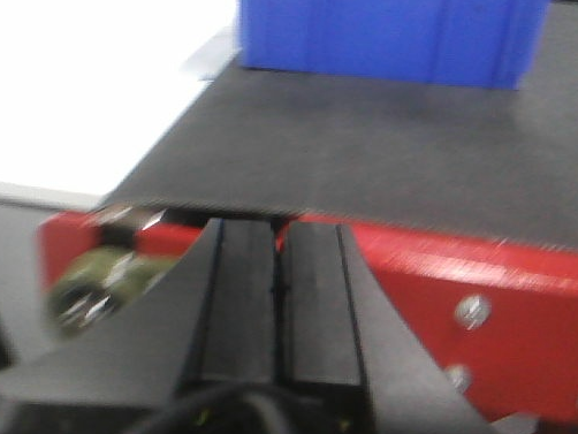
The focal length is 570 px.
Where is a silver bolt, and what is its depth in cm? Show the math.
Location: (472, 312)
Edge pixels: (459, 324), (485, 298)
Apparent span = sqrt((485 - 459)^2 + (324 - 298)^2) = 37 px
Real span: about 2.1 cm
Distance = focal length * real span / apparent span = 570 * 2.1 / 37 = 32.4 cm
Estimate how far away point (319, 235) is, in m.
0.114
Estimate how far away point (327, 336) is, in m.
0.084
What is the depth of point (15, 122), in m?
0.587
